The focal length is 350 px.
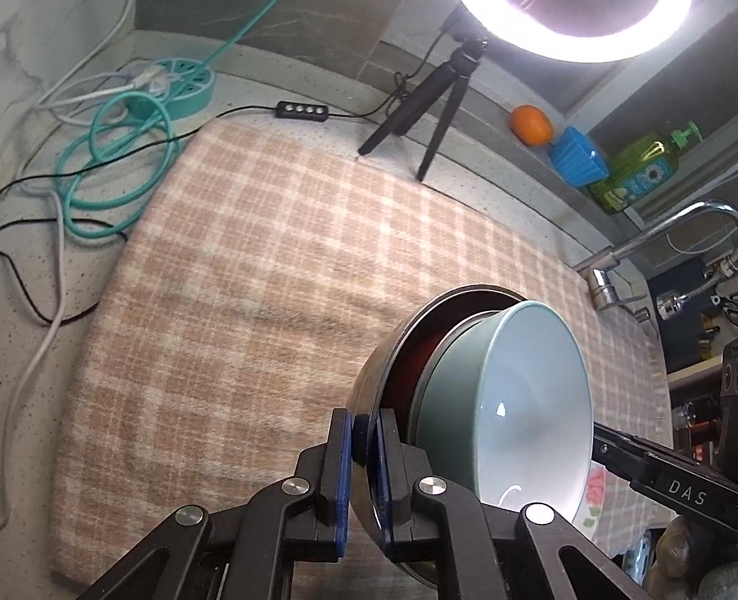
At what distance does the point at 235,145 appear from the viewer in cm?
30.0

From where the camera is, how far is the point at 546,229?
570 millimetres

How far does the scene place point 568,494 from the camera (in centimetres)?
12.7

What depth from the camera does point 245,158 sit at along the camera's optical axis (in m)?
0.299

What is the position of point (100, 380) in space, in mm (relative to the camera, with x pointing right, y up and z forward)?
(-178, -49, 175)

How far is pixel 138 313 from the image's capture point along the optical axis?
20.4cm

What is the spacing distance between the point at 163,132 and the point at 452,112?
1.087 ft

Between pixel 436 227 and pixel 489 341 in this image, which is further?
pixel 436 227

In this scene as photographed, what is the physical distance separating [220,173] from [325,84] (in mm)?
241

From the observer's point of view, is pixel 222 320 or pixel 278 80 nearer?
pixel 222 320

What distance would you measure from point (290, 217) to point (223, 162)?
0.088 meters

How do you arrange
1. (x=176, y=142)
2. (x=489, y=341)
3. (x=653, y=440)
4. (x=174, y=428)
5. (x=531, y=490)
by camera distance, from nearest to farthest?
(x=489, y=341) → (x=531, y=490) → (x=174, y=428) → (x=176, y=142) → (x=653, y=440)

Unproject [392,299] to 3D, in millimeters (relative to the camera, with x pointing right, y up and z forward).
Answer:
(21, 1, 300)

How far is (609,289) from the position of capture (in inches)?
17.80

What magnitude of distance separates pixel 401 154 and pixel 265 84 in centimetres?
22.2

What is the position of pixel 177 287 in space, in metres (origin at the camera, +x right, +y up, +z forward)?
(-0.139, 0.011, 0.224)

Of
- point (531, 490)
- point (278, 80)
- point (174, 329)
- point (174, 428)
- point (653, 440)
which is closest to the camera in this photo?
point (531, 490)

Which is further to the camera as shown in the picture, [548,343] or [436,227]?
[436,227]

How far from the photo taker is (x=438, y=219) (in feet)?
1.250

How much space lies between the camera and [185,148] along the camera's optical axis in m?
0.267

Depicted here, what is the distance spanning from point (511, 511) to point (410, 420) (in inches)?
2.05

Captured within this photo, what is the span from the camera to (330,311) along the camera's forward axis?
0.268 meters

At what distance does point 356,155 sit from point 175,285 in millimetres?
286
